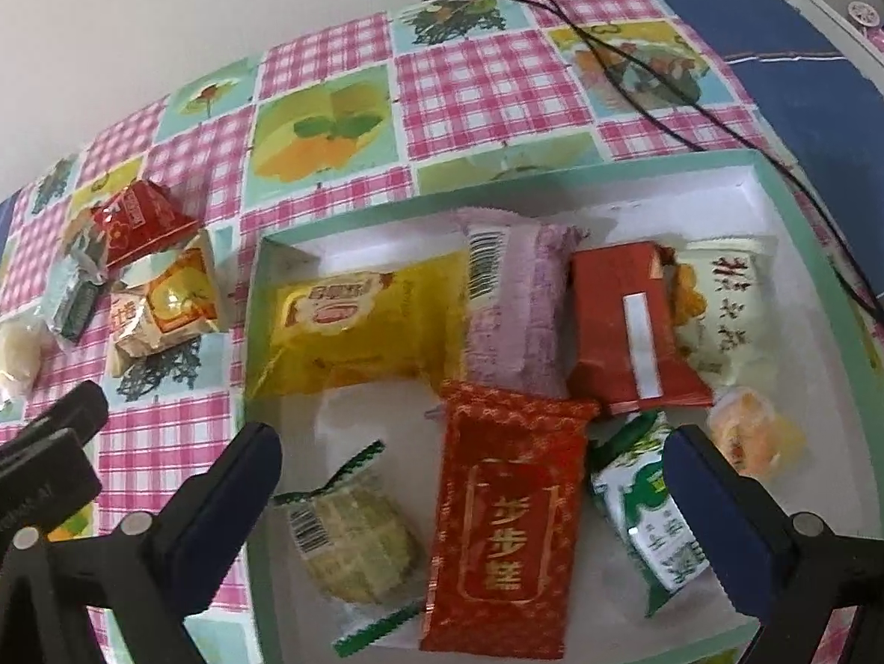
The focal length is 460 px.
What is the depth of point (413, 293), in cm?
18.9
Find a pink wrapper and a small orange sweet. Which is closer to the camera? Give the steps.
Pink wrapper: at (520, 310), depth ≈ 18.6 cm
Small orange sweet: at (751, 430), depth ≈ 15.3 cm
Compare the depths: 15.3 < 18.6
Closer to the camera: small orange sweet
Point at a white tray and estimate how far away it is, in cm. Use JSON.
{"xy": [834, 302], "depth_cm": 17.8}
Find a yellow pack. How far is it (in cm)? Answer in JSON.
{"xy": [363, 325], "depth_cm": 17.9}
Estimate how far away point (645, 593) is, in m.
0.155
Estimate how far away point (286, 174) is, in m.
0.295
